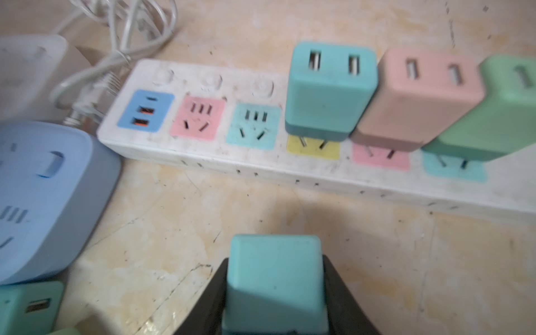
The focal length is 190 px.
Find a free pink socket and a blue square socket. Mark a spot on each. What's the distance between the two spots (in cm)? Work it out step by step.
Free pink socket: at (200, 112), depth: about 13.9 cm
Blue square socket: at (146, 110), depth: about 14.6 cm
Difference across the image: about 4.5 cm
Depth difference = 14.6 - 13.9 = 0.7 cm
Total distance = sqrt(difference across the image^2 + depth difference^2) = sqrt(4.5^2 + 0.7^2) = 4.6 cm
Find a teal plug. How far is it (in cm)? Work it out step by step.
Position in the image: (334, 72)
Edge pixels: (288, 87), (371, 96)
Apparent span = sqrt((371 - 288)^2 + (96 - 87)^2) = 83 px
True span: about 3.8 cm
Depth = focal length * true span / apparent span = 190 * 3.8 / 83 = 8.7 cm
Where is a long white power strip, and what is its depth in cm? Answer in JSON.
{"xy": [490, 190], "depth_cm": 10.6}
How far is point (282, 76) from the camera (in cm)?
14.7
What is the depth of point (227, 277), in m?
0.078
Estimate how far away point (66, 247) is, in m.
0.121
